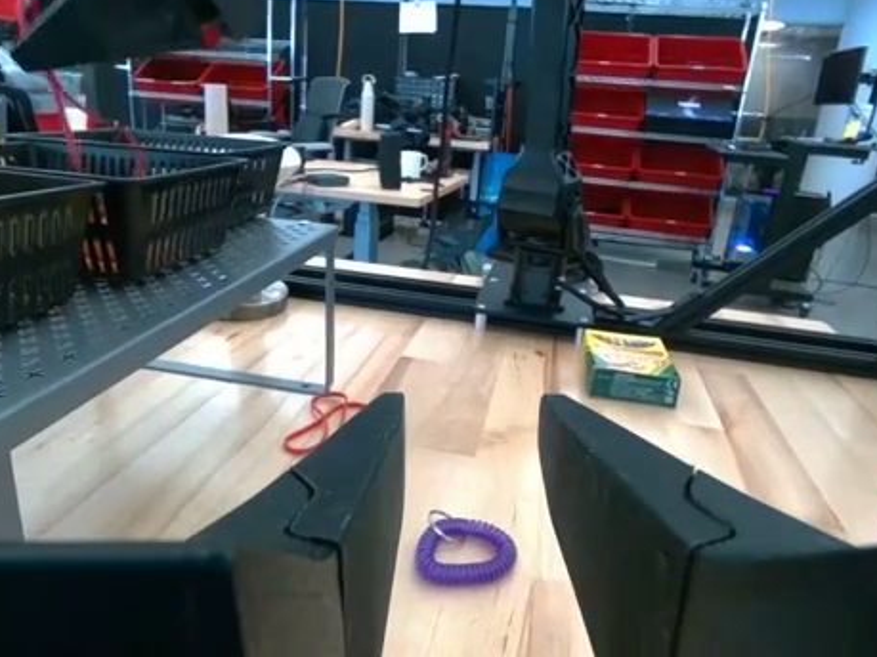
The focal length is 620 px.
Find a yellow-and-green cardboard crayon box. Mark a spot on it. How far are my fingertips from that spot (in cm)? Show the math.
Where the fingertips would meet: at (476, 426), depth ≈ 11.0 cm
Yellow-and-green cardboard crayon box: at (629, 367), depth ≈ 52.2 cm
Ahead = object depth - fingertip depth = 52.2 - 11.0 = 41.2 cm
Right of the fingertips ≈ 16.7 cm
Down from the fingertips ≈ 2.2 cm
Total distance = sqrt(ahead^2 + right^2 + down^2) = sqrt(41.2^2 + 16.7^2 + 2.2^2) = 44.5 cm
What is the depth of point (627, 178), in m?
3.830
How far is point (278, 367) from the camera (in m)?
0.543
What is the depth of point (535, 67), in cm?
58.2
